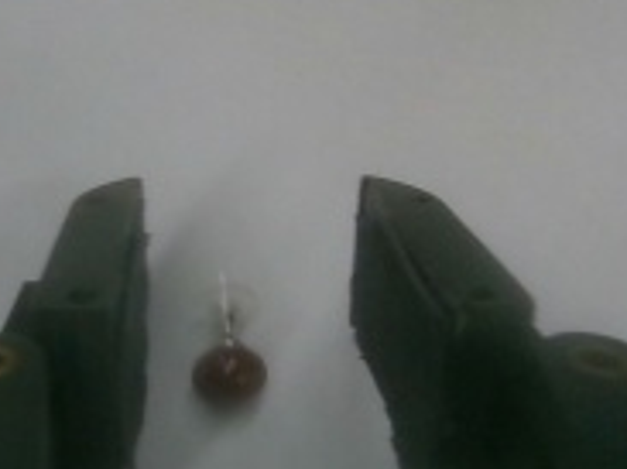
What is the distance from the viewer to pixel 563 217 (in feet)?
0.510

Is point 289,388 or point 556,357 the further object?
point 289,388

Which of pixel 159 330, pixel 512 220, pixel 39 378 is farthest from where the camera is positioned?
pixel 512 220

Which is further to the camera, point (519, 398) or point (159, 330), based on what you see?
point (159, 330)

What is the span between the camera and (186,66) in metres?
0.143

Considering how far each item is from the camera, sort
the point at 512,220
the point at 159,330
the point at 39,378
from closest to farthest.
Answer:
1. the point at 39,378
2. the point at 159,330
3. the point at 512,220

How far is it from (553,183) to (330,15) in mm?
57

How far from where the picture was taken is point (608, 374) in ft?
0.241

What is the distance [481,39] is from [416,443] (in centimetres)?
11.2

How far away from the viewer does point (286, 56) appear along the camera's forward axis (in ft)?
0.499

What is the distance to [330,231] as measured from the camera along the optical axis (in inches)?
5.40

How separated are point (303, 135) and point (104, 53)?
42 mm

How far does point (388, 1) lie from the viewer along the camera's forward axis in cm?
16.8

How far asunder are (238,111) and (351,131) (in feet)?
0.075

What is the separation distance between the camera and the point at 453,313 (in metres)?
0.077

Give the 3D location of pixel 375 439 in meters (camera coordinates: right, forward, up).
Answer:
(0.009, 0.123, -0.032)

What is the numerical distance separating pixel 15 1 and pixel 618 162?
12.8 cm

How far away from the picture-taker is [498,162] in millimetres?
156

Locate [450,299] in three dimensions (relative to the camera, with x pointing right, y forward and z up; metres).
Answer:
(0.013, 0.078, -0.006)

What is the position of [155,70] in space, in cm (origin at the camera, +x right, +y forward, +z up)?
(-3.1, 14.1, 3.2)

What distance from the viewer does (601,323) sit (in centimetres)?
14.7

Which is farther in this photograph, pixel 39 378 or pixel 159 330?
pixel 159 330

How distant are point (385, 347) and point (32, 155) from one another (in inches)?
2.80
